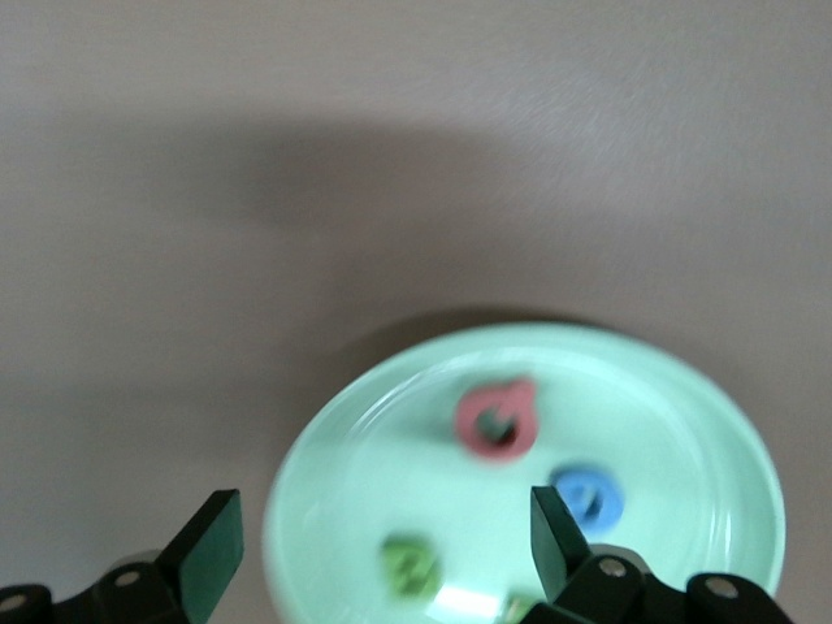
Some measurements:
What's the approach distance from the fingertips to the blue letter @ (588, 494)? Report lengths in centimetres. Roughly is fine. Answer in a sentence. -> The approach depth from the fingertips to the blue letter @ (588, 494) is about 5 centimetres.
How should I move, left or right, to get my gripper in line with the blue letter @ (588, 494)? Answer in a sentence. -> Compared with the jaws, the blue letter @ (588, 494) is off to the right.
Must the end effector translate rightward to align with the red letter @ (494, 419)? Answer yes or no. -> Yes.
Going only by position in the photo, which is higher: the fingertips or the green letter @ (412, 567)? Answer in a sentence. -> In the photo, the fingertips appear higher than the green letter @ (412, 567).
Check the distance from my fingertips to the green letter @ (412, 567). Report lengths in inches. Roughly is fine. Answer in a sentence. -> Distance from the claw tips to the green letter @ (412, 567) is estimated at 4 inches.
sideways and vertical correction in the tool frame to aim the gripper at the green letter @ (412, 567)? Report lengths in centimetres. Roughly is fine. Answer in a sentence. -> To line the gripper up with the green letter @ (412, 567) in its own frame, it should move 1 centimetre right and 7 centimetres down.
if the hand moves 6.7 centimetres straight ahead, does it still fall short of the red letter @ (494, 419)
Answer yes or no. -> No.
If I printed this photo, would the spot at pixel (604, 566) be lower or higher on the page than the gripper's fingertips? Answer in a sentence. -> In the photo, the spot at pixel (604, 566) appears lower than the gripper's fingertips.
